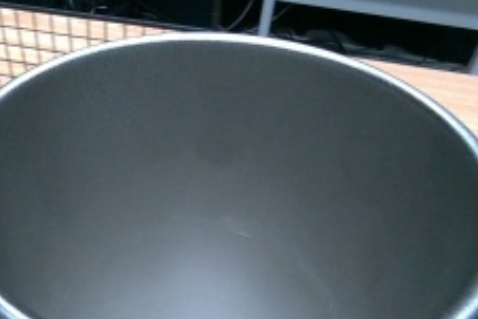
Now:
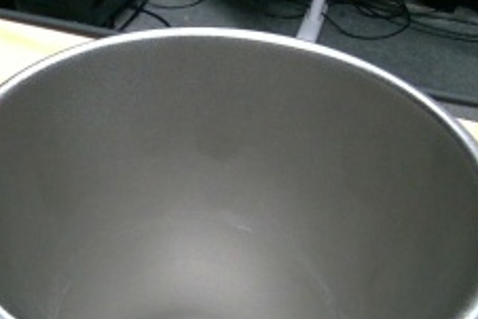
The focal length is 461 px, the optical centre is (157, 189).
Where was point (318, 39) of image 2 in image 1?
hidden
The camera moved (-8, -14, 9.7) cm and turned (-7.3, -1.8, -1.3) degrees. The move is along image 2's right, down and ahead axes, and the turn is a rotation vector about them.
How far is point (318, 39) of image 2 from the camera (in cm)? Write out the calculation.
Match in image 1: hidden, so can't triangulate
Estimated depth: about 155.6 cm
